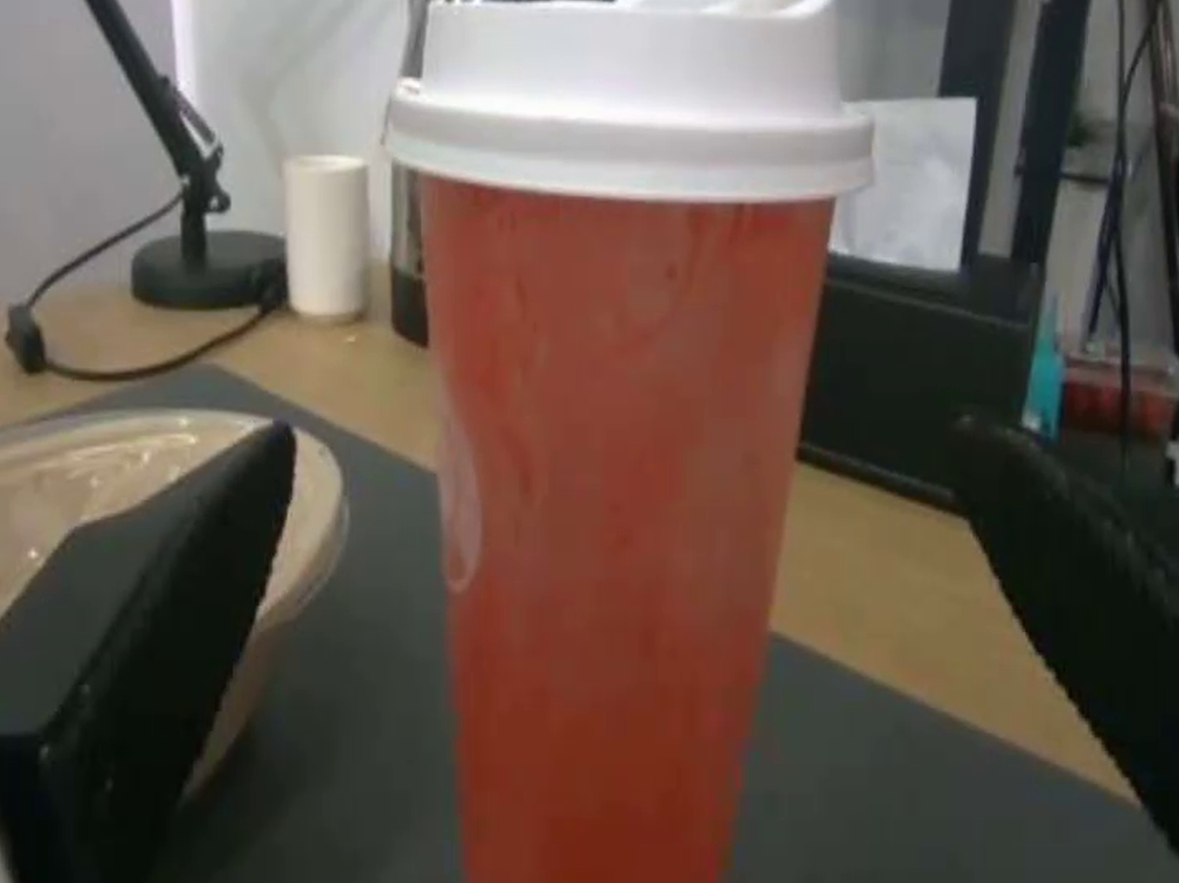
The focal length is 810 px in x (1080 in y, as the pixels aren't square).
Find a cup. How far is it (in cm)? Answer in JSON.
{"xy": [327, 187], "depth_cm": 66.6}
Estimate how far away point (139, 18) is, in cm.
105.6
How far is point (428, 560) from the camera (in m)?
0.40
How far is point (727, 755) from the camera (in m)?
0.16
